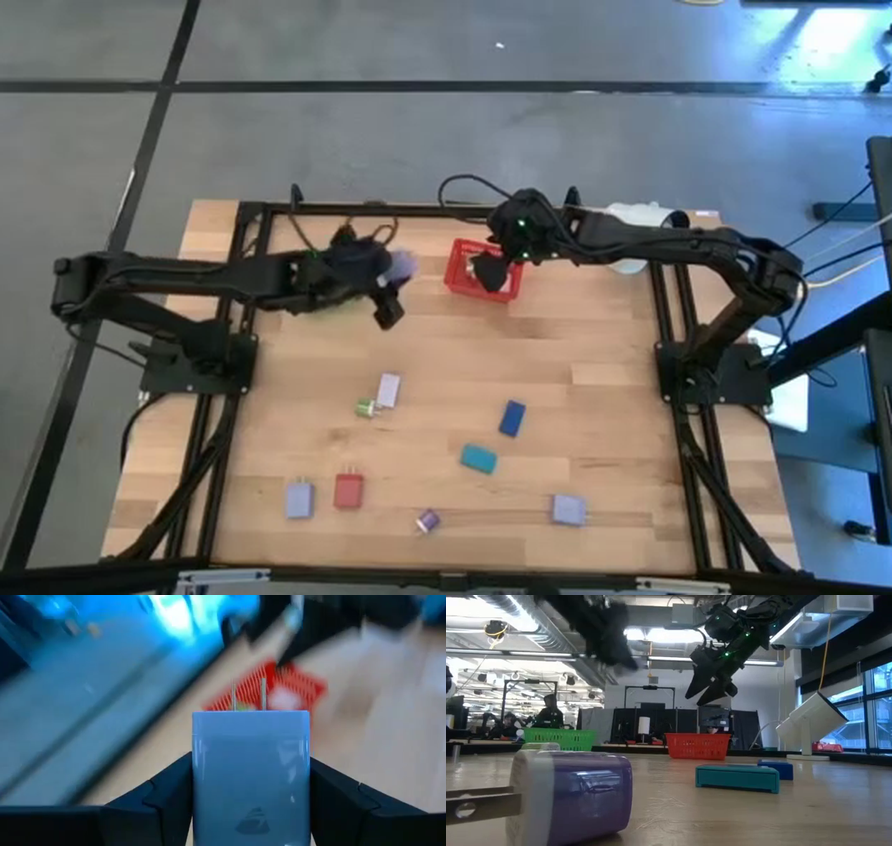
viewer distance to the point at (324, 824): 7.9 centimeters
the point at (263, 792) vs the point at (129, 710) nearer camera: the point at (263, 792)
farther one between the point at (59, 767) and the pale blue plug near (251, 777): the point at (59, 767)
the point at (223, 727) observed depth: 8.8 centimeters
